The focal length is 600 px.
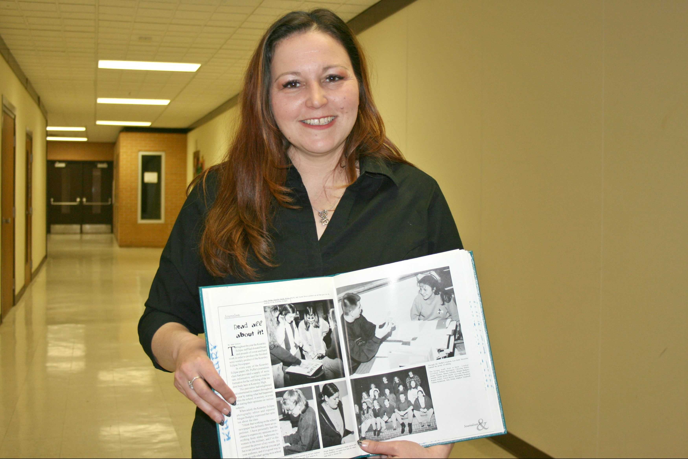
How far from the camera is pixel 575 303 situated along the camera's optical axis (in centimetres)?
304

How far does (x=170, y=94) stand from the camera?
1079 centimetres

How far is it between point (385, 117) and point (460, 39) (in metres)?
1.42

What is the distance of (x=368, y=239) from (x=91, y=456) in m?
2.97

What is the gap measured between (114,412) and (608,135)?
358 cm

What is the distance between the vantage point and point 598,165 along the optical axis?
285 cm

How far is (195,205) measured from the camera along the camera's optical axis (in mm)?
1265

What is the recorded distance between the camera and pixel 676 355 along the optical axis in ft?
8.02

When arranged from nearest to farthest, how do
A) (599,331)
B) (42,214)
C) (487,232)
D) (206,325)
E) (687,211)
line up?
(206,325) < (687,211) < (599,331) < (487,232) < (42,214)

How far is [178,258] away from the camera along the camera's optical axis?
1229mm

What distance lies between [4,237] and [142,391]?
147 inches

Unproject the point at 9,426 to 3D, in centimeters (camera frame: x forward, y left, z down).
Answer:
(383, 213, 125)

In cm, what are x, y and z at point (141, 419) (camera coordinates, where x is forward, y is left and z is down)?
(410, 138, 129)

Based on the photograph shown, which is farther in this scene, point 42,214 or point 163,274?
point 42,214

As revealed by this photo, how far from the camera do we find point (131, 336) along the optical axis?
249 inches

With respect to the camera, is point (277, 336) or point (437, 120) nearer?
point (277, 336)

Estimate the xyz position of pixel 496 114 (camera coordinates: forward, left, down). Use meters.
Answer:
(3.68, -0.93, -0.70)

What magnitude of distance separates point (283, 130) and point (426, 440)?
68 cm

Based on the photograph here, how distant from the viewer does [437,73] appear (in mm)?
4398

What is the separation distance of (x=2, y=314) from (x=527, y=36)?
643 cm

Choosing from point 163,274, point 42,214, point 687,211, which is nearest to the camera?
point 163,274

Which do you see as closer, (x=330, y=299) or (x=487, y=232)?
(x=330, y=299)

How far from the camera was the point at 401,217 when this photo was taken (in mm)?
1255
